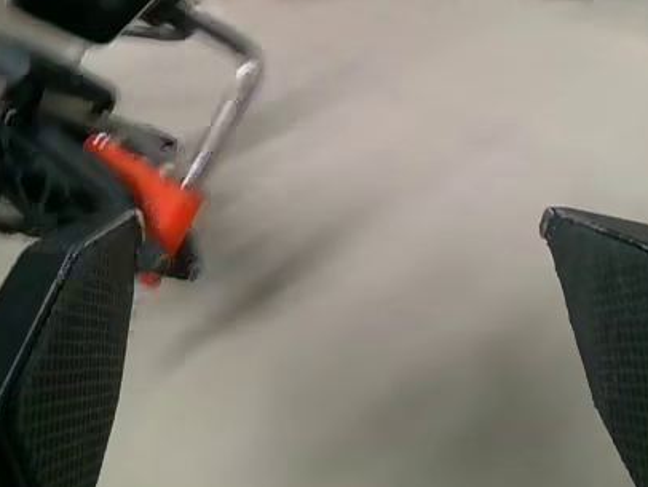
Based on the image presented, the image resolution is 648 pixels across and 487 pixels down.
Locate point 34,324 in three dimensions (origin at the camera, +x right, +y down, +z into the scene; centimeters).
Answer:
(-3.0, 0.8, 6.4)

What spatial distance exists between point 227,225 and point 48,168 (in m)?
0.131

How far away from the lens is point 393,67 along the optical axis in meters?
0.380

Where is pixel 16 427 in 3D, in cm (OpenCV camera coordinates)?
(-2.9, 1.7, 5.9)

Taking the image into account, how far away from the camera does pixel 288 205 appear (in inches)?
11.84

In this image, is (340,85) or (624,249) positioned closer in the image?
(624,249)

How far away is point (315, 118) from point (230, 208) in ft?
0.264

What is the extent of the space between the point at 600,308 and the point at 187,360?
0.183 metres

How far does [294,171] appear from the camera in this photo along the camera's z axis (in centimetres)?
31.8

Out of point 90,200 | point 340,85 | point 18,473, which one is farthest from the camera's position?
point 340,85

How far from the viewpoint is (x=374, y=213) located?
0.952ft

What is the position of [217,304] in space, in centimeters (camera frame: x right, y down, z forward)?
(-4.4, 2.5, 26.2)

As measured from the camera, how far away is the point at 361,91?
36.4 centimetres

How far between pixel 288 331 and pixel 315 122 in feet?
0.463

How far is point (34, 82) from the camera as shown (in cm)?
18.1

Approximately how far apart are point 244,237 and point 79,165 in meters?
0.126

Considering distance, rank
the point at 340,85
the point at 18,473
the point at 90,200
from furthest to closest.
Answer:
the point at 340,85, the point at 90,200, the point at 18,473

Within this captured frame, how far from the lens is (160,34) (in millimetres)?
249

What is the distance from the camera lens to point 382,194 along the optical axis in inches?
11.76

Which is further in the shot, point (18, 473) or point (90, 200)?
point (90, 200)

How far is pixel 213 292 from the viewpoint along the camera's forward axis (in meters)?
0.267

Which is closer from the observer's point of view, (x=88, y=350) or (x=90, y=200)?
(x=88, y=350)

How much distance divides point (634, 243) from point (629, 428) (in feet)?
0.077
